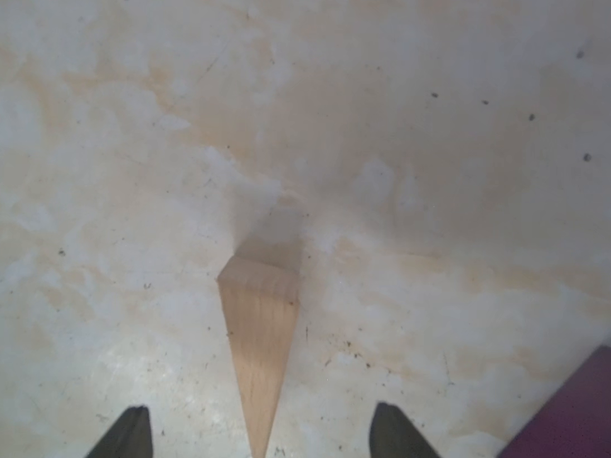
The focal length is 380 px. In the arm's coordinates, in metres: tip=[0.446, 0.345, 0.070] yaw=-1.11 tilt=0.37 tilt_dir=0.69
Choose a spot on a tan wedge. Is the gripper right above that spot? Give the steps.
Tan wedge: pixel (257, 339)
Spot straight below the gripper: (275, 346)
Error right in the picture ≈ -0.005 m
Error up in the picture ≈ 0.003 m
Picture right, in the arm's axes = (cos(yaw), sin(yaw)) = (cos(-1.11), sin(-1.11)) = (0.445, -0.896)
Picture up, in the arm's axes = (-sin(yaw), cos(yaw)) = (0.896, 0.445)
Move = error right · picture right + error up · picture up = -0.005 · (0.445, -0.896) + 0.003 · (0.896, 0.445) = (0.000, 0.006) m
New position = tip + move = (0.446, 0.345) + (0.000, 0.006) = (0.446, 0.351) m
Length of the move = √(0.000² + 0.006²) = 0.006 m
Lined up (within 0.02 m)? 0.006 < 0.02, so yes
